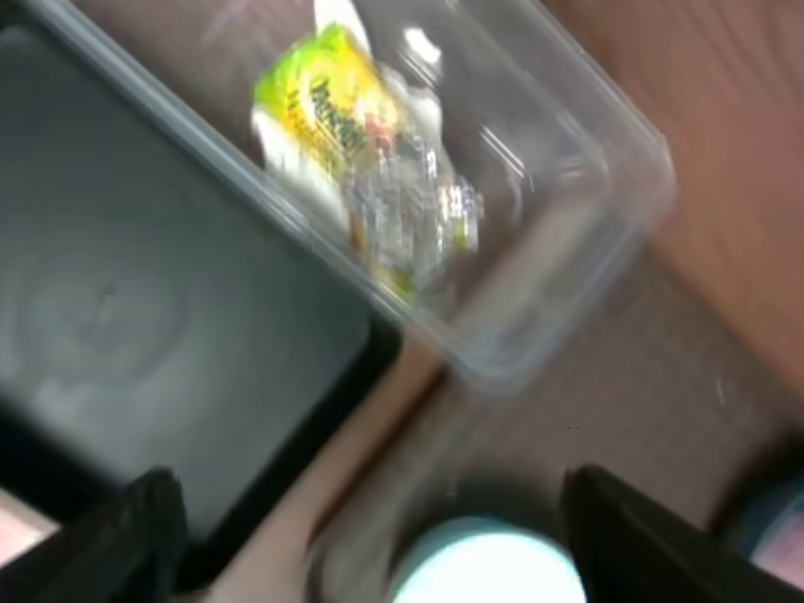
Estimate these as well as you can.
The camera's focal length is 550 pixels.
### Before grasping the black tray at pixel [64, 302], does the gripper need to go left?
(A) Yes
(B) No
(A)

### If we only count the gripper's forward direction, how far is the black tray at pixel [64, 302] from the fingertips?
(A) 9.2 cm
(B) 18.3 cm
(B)

### If I wanted my jaws lined up with the wrapper at pixel [350, 159], how far would I slide sideways (centimetres)?
Left 1.0 cm

